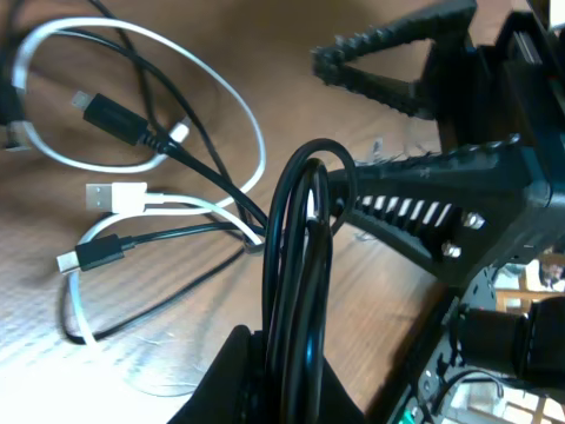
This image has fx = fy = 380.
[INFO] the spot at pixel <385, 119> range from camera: 402 millimetres.
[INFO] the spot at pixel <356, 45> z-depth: 194 millimetres.
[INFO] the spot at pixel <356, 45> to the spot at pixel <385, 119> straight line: 221 millimetres.
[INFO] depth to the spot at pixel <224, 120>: 268 millimetres.
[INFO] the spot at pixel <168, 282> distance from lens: 235 millimetres.
